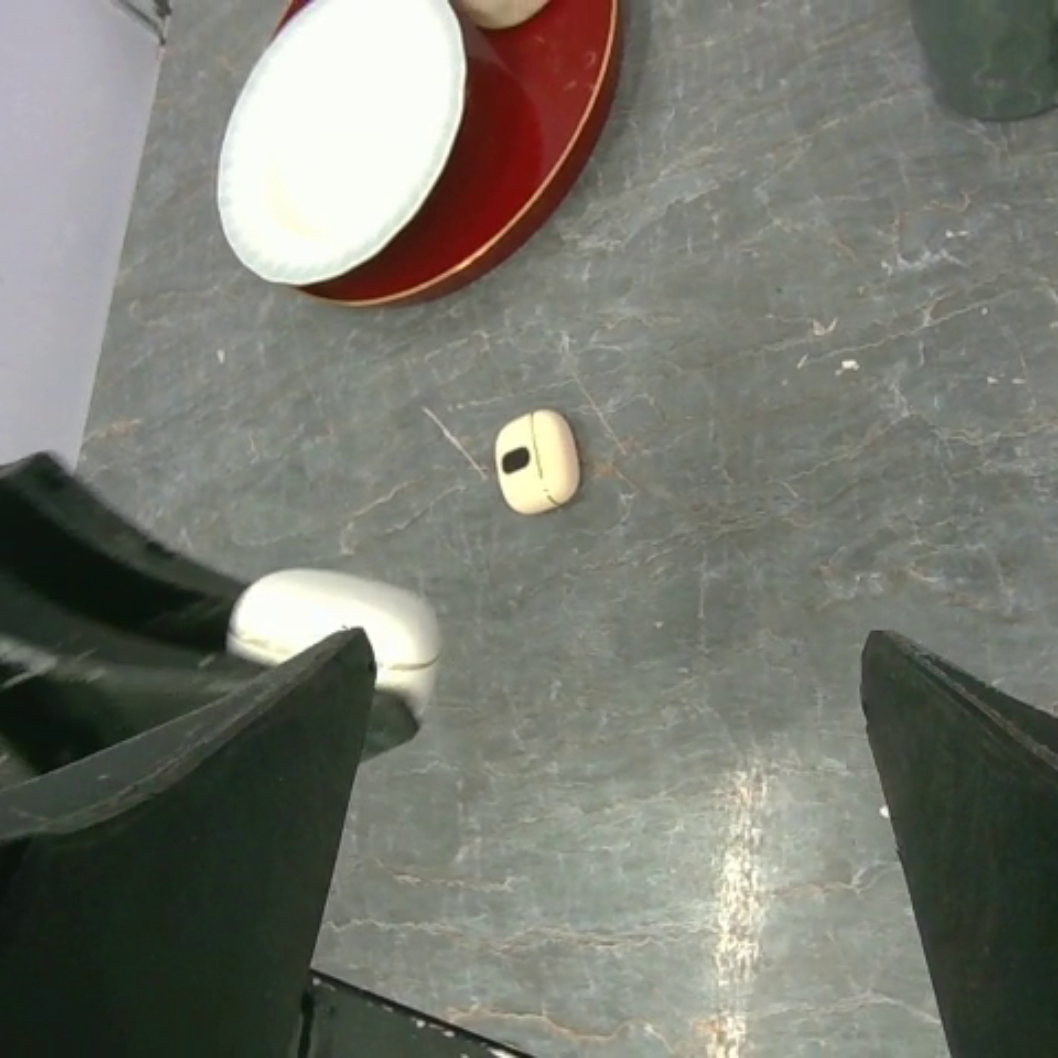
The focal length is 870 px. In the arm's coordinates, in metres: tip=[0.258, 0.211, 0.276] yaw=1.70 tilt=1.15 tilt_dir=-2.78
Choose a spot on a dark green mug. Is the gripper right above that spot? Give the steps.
Dark green mug: pixel (1003, 54)
Spot straight below the gripper: (896, 698)
Gap right in the image ~ 0.073 m
Gap up in the image ~ 0.255 m
Image right, in the arm's axes = (cos(yaw), sin(yaw)) = (cos(1.70), sin(1.70)) = (-0.129, 0.992)
Image up, in the arm's axes = (-sin(yaw), cos(yaw)) = (-0.992, -0.129)
Move = gap right * image right + gap up * image up = 0.073 * (-0.129, 0.992) + 0.255 * (-0.992, -0.129) = (-0.262, 0.040) m
New position = tip + move = (0.258, 0.211) + (-0.262, 0.040) = (-0.004, 0.251) m
Distance to move = sqrt((-0.262)**2 + 0.040**2) = 0.265 m
Lined up (within 0.02 m)? 0.265 >= 0.02, so no
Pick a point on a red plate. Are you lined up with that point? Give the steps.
Red plate: pixel (554, 122)
Spot straight below the gripper: (896, 698)
Gap right in the image ~ -0.168 m
Gap up in the image ~ 0.338 m
Image right, in the arm's axes = (cos(yaw), sin(yaw)) = (cos(1.70), sin(1.70)) = (-0.129, 0.992)
Image up, in the arm's axes = (-sin(yaw), cos(yaw)) = (-0.992, -0.129)
Move = gap right * image right + gap up * image up = -0.168 * (-0.129, 0.992) + 0.338 * (-0.992, -0.129) = (-0.314, -0.210) m
New position = tip + move = (0.258, 0.211) + (-0.314, -0.210) = (-0.056, 0.001) m
Distance to move = sqrt((-0.314)**2 + (-0.210)**2) = 0.378 m
Lined up (within 0.02 m)? 0.378 >= 0.02, so no
